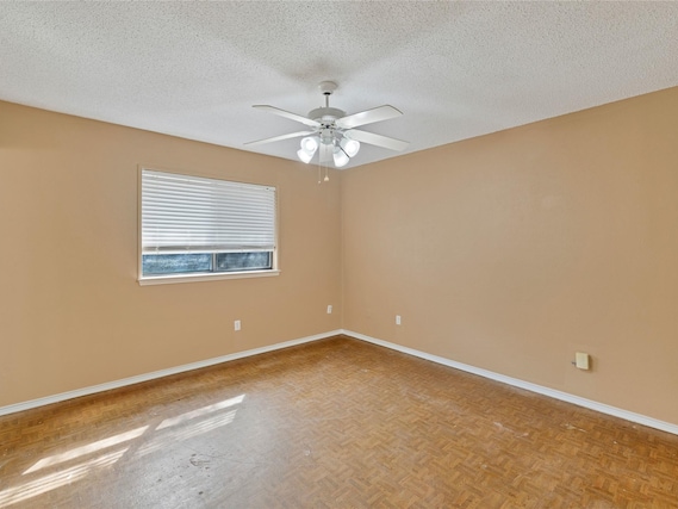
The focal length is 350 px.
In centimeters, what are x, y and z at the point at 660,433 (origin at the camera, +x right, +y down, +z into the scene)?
(231, 128, 250)

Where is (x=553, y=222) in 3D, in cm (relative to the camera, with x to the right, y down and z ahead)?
(190, -28, 309)

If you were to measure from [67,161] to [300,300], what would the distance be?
2.88 metres

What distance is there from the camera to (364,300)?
491 centimetres

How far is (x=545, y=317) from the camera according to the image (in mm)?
3163

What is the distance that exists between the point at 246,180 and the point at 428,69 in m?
2.58

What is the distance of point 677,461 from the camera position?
2180 millimetres

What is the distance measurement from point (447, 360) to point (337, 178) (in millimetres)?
2900

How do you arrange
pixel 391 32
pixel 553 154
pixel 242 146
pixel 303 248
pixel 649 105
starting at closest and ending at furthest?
pixel 391 32
pixel 649 105
pixel 553 154
pixel 242 146
pixel 303 248

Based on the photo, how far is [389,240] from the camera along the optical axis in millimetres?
4561

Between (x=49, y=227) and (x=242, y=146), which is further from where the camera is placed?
(x=242, y=146)

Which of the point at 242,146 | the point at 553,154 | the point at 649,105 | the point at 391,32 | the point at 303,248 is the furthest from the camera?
the point at 303,248

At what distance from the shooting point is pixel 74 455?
227cm

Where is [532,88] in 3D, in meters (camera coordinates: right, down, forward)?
(1.40, -1.20, 2.53)

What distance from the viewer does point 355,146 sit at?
98.4 inches

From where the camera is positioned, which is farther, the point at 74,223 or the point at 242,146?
the point at 242,146

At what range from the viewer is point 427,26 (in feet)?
5.99

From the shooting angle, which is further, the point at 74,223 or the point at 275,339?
the point at 275,339

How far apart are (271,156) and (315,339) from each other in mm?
2511

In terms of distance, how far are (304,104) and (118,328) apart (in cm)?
267

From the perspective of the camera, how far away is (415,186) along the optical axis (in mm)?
4226

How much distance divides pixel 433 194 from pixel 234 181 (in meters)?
2.31

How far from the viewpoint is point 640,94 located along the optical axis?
8.53ft
